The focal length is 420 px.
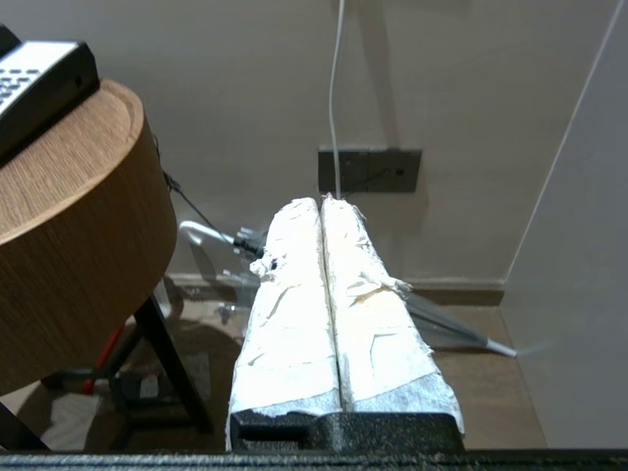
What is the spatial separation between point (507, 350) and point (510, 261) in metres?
0.184

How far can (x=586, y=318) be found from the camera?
2.137ft

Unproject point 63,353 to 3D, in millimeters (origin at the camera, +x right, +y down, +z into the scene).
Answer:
(-241, 114, 386)

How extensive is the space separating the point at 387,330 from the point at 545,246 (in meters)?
0.799

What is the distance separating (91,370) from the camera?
851mm

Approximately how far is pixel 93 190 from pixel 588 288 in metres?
0.673

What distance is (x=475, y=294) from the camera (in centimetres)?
97.7

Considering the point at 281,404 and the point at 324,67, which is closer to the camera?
the point at 281,404

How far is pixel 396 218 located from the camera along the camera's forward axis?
33.18 inches

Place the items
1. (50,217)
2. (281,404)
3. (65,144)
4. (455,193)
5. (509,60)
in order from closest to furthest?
(281,404), (50,217), (65,144), (509,60), (455,193)

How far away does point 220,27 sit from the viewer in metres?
0.591

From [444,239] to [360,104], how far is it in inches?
14.05

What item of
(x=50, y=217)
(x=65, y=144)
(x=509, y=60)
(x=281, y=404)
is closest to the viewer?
(x=281, y=404)

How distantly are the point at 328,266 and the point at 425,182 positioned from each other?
71.8 cm

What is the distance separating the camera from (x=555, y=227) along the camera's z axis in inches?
29.19

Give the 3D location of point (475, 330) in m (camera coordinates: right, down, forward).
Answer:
(0.333, 0.199, 0.899)

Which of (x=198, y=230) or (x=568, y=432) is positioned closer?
(x=568, y=432)

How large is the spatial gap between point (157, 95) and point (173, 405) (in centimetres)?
57.8

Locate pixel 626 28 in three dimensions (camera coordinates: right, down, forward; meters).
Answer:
(0.390, -0.259, 0.554)

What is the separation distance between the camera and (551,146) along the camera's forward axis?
71.8 cm

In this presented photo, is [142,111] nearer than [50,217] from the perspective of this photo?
No

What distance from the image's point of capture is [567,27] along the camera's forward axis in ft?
1.928

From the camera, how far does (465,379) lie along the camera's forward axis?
86.6 cm
